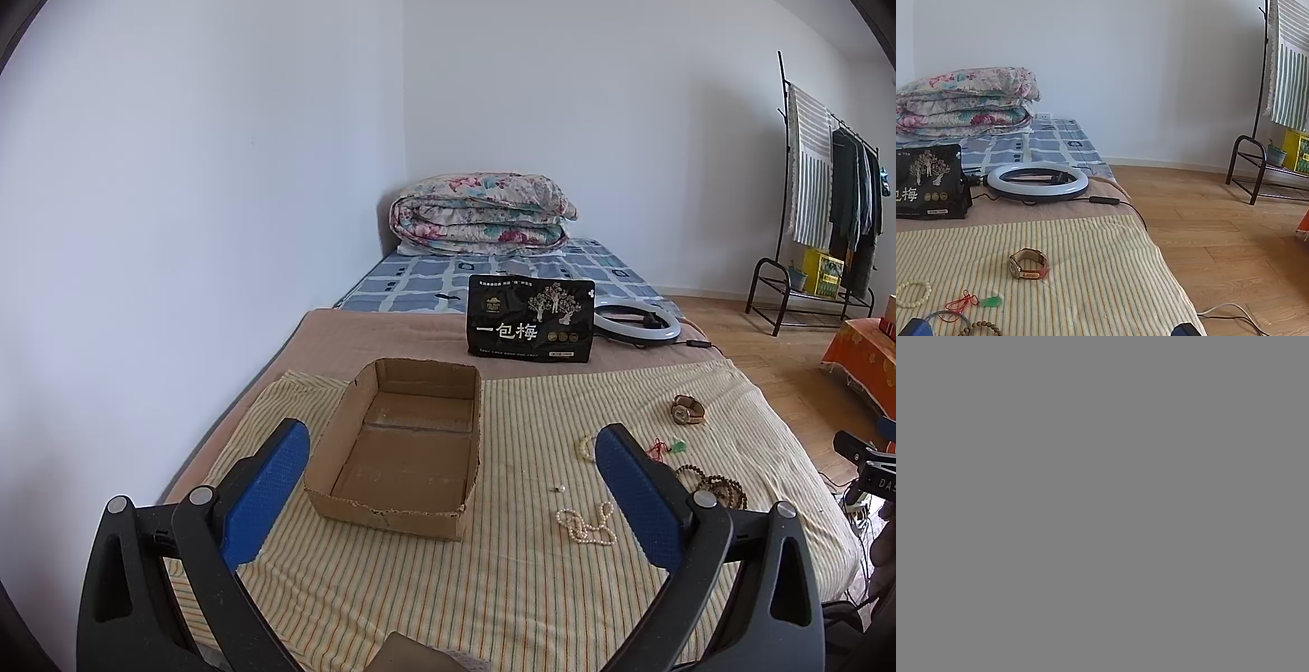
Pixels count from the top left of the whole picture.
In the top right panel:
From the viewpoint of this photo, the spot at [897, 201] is 498 millimetres away.
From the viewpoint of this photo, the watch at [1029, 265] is 419 millimetres away.
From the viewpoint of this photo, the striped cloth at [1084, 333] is 309 millimetres away.
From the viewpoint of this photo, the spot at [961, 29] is 1474 millimetres away.
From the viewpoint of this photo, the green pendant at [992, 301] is 331 millimetres away.
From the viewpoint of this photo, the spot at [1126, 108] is 1892 millimetres away.
